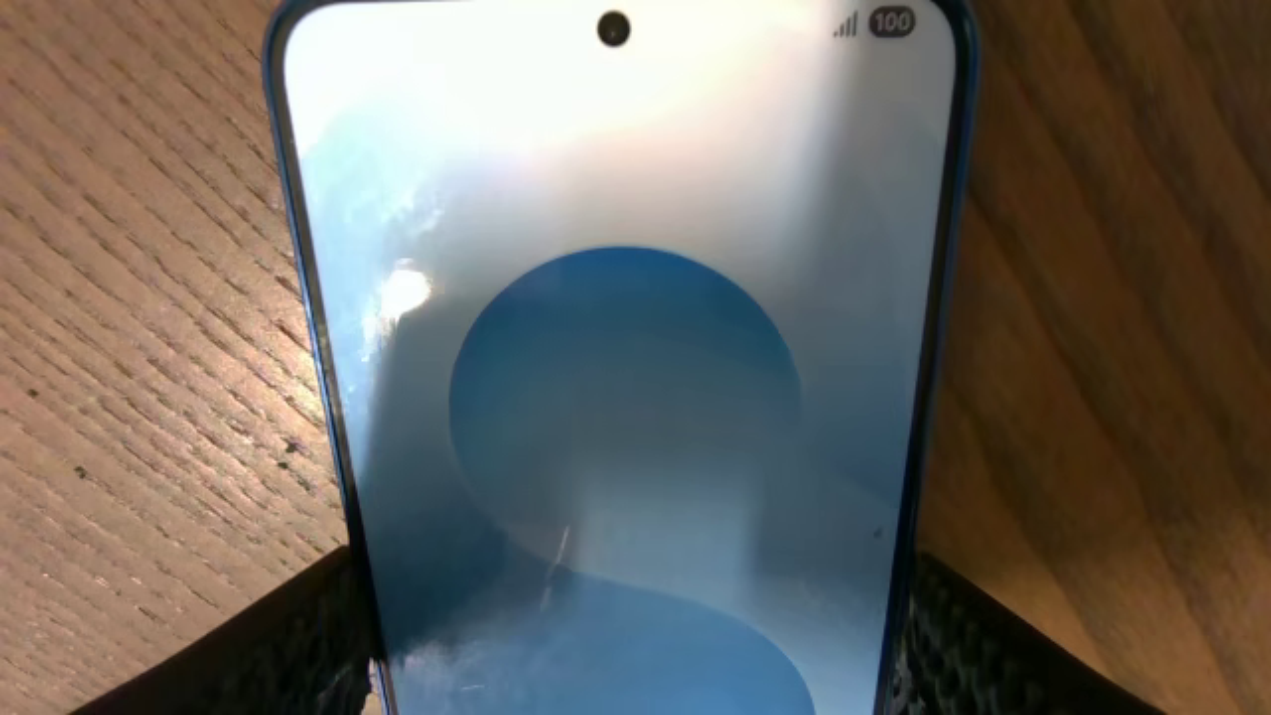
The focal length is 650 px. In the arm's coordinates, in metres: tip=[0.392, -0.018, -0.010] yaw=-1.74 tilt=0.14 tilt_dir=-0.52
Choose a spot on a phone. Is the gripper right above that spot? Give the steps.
Phone: at (624, 195)
Spot straight below the gripper: (634, 586)
Gap right in the image ≈ -0.002 m
Gap up in the image ≈ 0.057 m
Image right, in the arm's axes = (cos(yaw), sin(yaw)) = (cos(-1.74), sin(-1.74)) = (-0.168, -0.986)
Image up, in the arm's axes = (-sin(yaw), cos(yaw)) = (0.986, -0.168)
Move = gap right × image right + gap up × image up = -0.002 × (-0.168, -0.986) + 0.057 × (0.986, -0.168) = (0.057, -0.008) m
New position = tip + move = (0.392, -0.018) + (0.057, -0.008) = (0.449, -0.026) m
Distance to move = √(0.057² + (-0.008)²) = 0.058 m
Lined up (within 0.02 m)? 0.058 ≥ 0.02, so no
